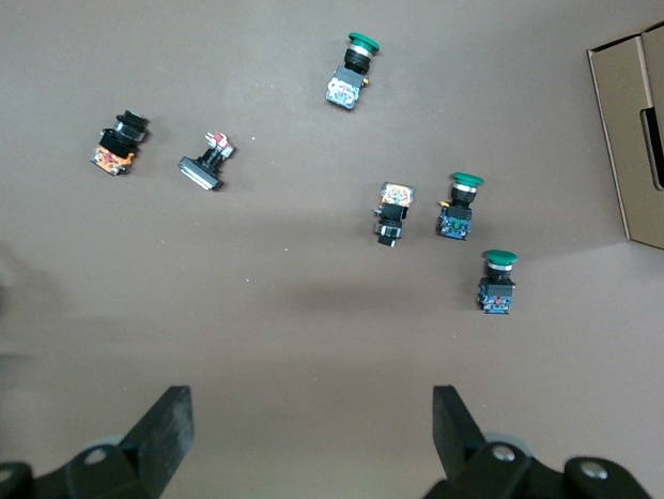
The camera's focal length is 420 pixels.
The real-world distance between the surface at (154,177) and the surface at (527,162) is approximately 47.1cm.
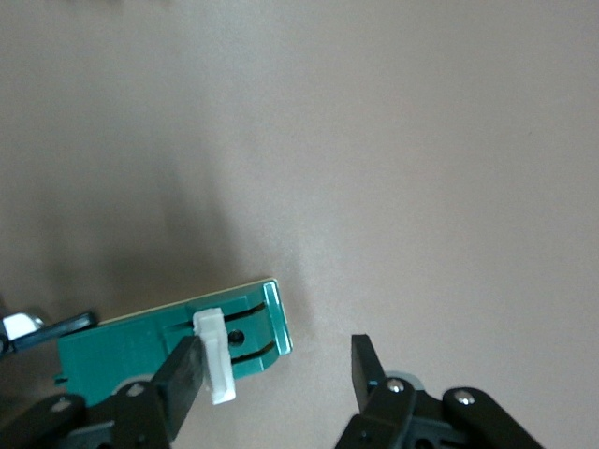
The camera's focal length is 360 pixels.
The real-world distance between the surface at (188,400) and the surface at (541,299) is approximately 26.6cm.
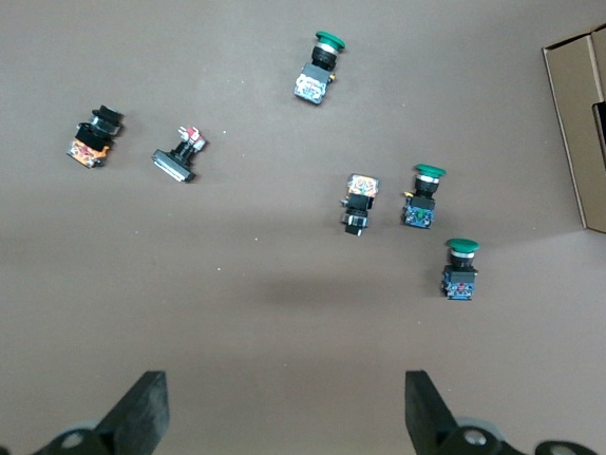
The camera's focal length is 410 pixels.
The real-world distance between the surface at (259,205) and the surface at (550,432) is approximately 55.4cm.
